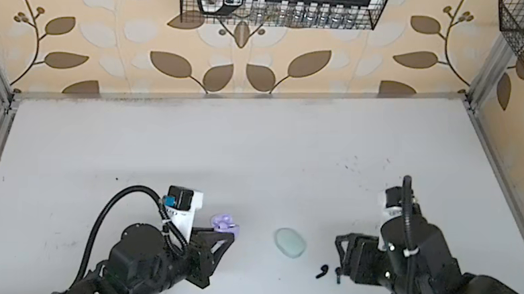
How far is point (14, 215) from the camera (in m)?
1.021
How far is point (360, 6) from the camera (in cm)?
87.5
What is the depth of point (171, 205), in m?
0.714
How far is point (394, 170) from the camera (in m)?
1.096
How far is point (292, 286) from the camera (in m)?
0.913
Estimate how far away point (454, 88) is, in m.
1.249
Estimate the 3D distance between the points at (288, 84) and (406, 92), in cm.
30.3
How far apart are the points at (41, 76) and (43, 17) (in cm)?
17.8
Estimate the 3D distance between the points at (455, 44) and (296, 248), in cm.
61.6
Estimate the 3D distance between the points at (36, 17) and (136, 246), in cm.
68.7
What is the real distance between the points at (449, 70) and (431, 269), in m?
0.781
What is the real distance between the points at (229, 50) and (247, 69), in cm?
7.5
